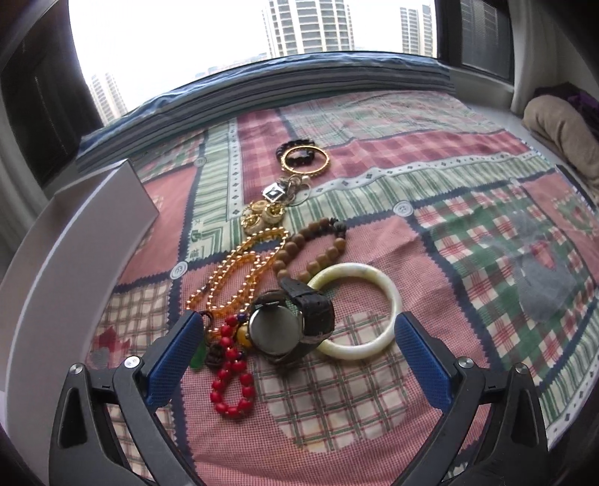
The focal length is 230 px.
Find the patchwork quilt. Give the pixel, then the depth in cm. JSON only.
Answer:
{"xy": [336, 404], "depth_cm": 12.6}

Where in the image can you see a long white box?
(75, 239)

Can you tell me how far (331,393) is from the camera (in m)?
0.132

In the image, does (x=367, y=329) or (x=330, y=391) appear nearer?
(x=330, y=391)

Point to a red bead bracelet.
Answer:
(230, 378)

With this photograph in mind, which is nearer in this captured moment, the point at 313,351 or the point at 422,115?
the point at 313,351

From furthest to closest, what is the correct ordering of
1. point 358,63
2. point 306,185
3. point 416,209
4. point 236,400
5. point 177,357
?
point 358,63 > point 306,185 > point 416,209 > point 236,400 > point 177,357

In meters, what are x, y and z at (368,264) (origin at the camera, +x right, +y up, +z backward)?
(0.061, -0.014, -0.192)

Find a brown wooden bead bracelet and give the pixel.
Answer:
(314,246)

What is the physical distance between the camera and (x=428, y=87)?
48.9 centimetres

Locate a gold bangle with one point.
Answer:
(305, 159)

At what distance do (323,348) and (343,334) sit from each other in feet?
0.064

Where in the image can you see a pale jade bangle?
[359, 310]

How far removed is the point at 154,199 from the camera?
32.3cm

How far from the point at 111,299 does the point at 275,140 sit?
354 mm

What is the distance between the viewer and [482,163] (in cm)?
26.7

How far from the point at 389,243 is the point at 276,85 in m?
0.491

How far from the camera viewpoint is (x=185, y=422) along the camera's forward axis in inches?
4.84

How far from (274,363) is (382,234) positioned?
149mm

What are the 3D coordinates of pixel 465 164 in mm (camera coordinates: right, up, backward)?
(256, 127, -269)

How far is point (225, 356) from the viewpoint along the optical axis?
15.5cm

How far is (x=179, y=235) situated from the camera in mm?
255

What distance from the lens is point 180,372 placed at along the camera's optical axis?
77 millimetres
